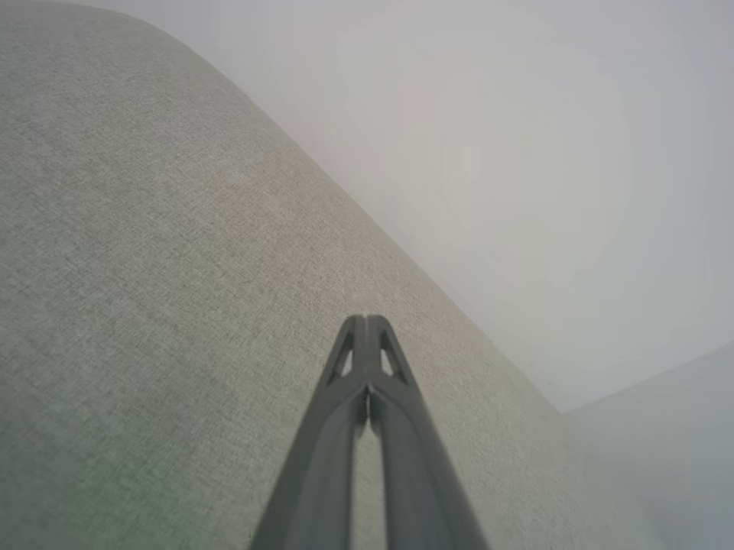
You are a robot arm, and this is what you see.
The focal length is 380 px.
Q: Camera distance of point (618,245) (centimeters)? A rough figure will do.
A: I'd say 61 cm.
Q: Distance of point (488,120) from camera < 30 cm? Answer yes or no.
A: No
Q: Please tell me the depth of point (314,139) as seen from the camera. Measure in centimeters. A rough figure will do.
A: Maybe 61 cm.
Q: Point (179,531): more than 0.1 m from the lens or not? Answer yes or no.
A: Yes
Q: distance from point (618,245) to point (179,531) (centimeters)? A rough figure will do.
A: Looks like 69 cm.
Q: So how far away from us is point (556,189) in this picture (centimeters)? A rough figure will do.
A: Somewhere near 58 cm.
